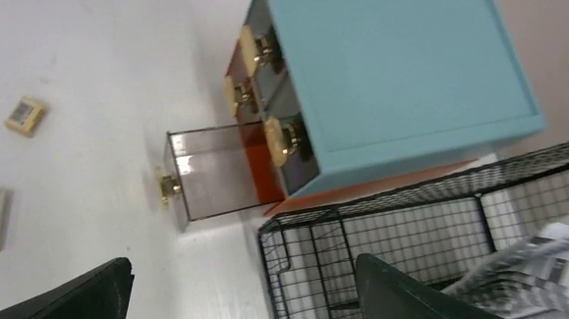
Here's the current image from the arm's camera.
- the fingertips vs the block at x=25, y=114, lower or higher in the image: Lower.
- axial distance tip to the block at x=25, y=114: 21.6 cm.
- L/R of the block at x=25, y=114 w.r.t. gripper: Left.
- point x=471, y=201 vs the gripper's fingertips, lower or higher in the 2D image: Higher.
